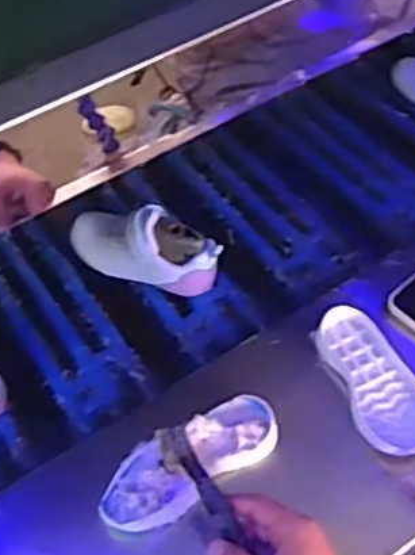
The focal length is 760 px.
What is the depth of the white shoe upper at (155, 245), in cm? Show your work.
Edges: (71, 227), (218, 267)
True span ≈ 17.3 cm
Apparent span = sqrt((218 - 71)^2 + (267 - 227)^2) = 152 px
Distance = focal length * true span / apparent span = 760 * 17.3 / 152 = 86.5 cm
